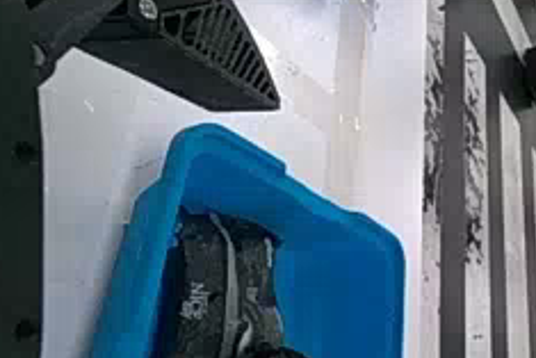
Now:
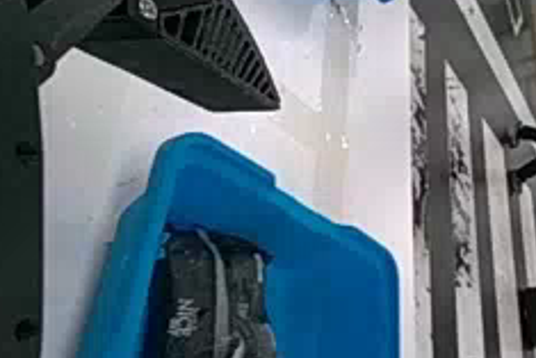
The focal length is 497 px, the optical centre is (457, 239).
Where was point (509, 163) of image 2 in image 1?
[525, 139]
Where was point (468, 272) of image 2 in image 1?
[478, 248]
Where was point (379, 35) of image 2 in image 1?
[396, 15]
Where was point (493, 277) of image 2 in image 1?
[503, 253]
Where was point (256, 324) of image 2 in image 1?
[265, 308]
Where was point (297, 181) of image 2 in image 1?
[309, 162]
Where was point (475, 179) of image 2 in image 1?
[490, 155]
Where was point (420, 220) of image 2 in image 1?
[433, 194]
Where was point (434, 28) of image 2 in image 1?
[453, 0]
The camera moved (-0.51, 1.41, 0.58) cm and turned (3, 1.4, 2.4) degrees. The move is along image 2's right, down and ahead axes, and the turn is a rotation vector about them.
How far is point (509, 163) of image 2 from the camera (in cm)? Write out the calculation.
Same point in image 1: (525, 139)
Lens distortion: small
Without the rotation = (525, 139) rotated by (-3, -1.4, -2.4) degrees = (508, 164)
Parallax in x = 508 − 509 = -1 px, too small to triangulate
Depth ≈ 466.2 cm
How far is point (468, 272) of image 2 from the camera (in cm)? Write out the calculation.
Same point in image 1: (478, 248)
Lens distortion: small
Without the rotation = (478, 248) rotated by (-3, -1.4, -2.4) degrees = (467, 273)
Parallax in x = 467 − 468 = -1 px, too small to triangulate
Depth ≈ 307.8 cm
